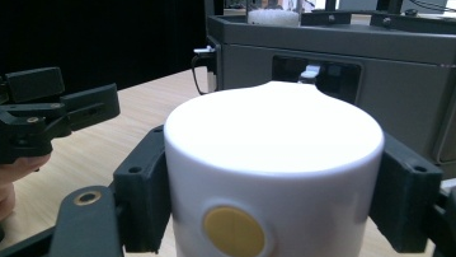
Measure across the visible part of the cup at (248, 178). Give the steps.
Actual size ≈ 5.4 cm
Edge pixels: (169, 178), (375, 178)
Size in the image = 375 − 169 = 206 px
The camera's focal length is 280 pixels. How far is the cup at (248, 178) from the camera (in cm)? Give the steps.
Depth = focal length × actual size ÷ size in the image = 280 × 5.4 ÷ 206 = 7.3 cm
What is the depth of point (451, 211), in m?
0.063
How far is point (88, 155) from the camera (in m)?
0.357
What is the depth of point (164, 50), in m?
1.707
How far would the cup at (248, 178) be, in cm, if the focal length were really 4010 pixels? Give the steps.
Depth = focal length × actual size ÷ size in the image = 4010 × 5.4 ÷ 206 = 105.1 cm
